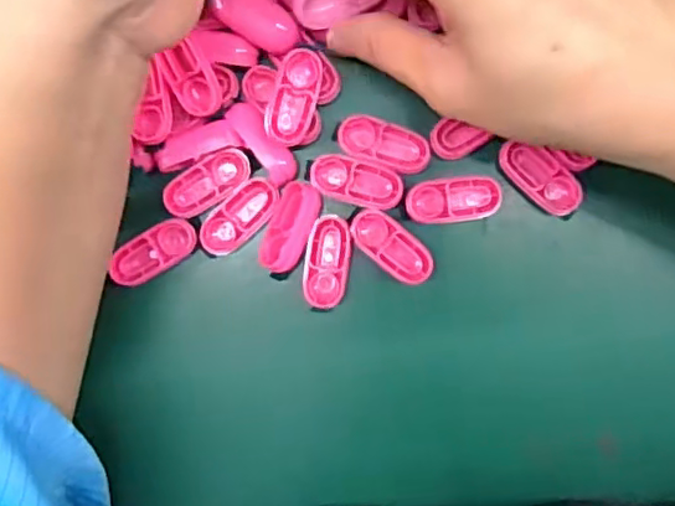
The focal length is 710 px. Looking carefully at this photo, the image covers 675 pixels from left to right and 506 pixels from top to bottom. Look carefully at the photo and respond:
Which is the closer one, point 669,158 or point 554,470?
point 669,158

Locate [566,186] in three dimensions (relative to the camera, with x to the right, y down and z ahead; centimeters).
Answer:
(8.4, -2.4, 26.0)

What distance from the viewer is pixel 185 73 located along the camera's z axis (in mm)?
252

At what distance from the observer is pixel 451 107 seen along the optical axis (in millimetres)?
224

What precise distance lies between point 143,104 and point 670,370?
247 millimetres

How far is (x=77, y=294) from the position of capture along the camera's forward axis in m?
0.21

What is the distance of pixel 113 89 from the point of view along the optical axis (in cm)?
18.5

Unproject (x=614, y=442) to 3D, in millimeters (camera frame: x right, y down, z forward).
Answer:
(126, 86, 323)

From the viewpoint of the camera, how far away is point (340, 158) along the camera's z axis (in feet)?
0.86

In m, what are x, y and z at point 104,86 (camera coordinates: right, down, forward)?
(-0.060, -0.043, 0.182)

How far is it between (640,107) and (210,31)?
14.5 cm

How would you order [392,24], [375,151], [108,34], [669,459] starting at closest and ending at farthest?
[108,34], [392,24], [375,151], [669,459]

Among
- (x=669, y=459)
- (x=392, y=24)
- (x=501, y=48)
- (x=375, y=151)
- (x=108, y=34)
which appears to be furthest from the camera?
(x=669, y=459)

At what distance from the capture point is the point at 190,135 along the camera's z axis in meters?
0.26

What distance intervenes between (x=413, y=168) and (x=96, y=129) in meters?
0.12

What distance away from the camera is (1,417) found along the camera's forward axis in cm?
19.1

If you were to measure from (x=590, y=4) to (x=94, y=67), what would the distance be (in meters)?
0.13

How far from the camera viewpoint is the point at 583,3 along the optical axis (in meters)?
0.19

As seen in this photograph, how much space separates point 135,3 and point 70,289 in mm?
88

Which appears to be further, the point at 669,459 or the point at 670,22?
the point at 669,459

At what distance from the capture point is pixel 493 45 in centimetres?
19.6

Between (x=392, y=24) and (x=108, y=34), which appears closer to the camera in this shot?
(x=108, y=34)

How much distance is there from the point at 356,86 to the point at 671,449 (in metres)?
0.21
